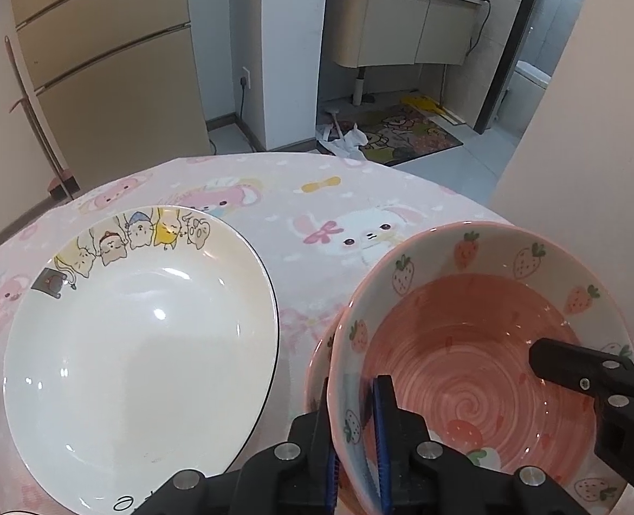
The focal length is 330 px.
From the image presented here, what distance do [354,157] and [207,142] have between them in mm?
684

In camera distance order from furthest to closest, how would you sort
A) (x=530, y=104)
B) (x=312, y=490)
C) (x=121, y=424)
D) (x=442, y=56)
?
(x=530, y=104), (x=442, y=56), (x=121, y=424), (x=312, y=490)

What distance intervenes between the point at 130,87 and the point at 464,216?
1.048m

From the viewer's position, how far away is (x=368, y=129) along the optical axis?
1.688 m

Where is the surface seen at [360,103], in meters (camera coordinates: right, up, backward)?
(0.235, 0.931, -1.845)

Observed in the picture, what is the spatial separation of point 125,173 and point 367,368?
48.75 inches

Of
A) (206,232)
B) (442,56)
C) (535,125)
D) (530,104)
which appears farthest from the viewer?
(530,104)

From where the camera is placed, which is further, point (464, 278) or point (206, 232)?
point (206, 232)

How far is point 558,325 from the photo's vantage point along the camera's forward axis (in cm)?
12.0

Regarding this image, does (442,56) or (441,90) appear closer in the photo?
(442,56)

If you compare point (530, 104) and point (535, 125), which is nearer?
point (535, 125)

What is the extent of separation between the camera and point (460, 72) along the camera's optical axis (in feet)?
5.514

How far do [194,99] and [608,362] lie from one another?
3.948ft

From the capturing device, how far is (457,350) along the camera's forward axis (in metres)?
0.141

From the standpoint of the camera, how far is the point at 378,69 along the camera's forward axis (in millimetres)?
1803

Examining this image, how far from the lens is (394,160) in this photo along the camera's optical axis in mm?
1523

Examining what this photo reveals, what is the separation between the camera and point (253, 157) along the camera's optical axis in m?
0.307

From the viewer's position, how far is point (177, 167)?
30.0 centimetres

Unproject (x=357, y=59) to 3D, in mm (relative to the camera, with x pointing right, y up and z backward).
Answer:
(146, 863, -1251)

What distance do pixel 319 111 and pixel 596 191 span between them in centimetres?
170.2

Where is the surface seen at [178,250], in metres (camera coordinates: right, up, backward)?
(-0.098, 0.007, -0.223)

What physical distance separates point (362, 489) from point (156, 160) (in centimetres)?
125.6

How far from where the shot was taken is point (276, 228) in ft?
0.821
